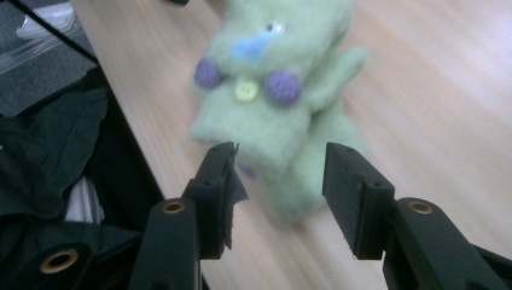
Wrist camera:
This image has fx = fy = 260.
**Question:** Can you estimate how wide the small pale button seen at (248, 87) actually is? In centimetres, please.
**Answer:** 1.1 cm.

